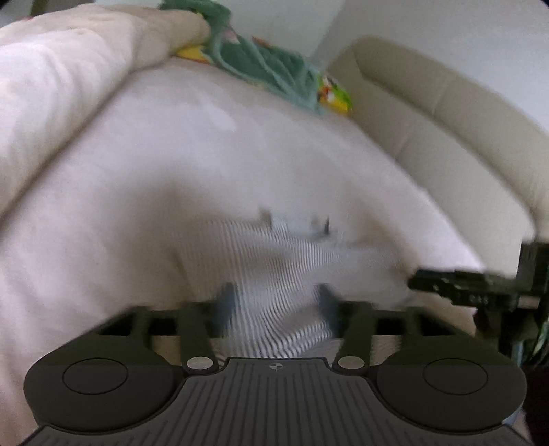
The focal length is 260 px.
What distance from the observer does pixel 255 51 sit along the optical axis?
0.867 meters

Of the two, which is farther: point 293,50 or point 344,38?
point 293,50

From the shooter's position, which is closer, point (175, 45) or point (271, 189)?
point (271, 189)

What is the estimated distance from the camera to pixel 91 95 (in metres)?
0.250

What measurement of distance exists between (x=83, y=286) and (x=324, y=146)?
0.627 m

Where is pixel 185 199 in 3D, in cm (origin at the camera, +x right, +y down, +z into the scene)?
(-10.2, -3.1, 27.6)

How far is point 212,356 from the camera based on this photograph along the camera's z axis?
6.4cm

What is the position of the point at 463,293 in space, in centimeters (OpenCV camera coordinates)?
(18.8, 6.7, 20.3)

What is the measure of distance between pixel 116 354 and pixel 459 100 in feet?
4.027

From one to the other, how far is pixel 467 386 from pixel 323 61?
100.39 inches

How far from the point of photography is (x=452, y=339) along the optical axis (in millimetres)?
60

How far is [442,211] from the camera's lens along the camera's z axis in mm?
843

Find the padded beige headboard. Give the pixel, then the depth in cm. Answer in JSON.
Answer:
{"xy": [446, 113], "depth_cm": 84.5}

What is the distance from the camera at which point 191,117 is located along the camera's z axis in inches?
17.12

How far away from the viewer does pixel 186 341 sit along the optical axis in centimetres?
7.0

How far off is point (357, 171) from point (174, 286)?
0.551 m

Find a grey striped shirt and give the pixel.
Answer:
[275, 271]

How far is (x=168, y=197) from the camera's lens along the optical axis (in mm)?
264

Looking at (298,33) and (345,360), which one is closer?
(345,360)
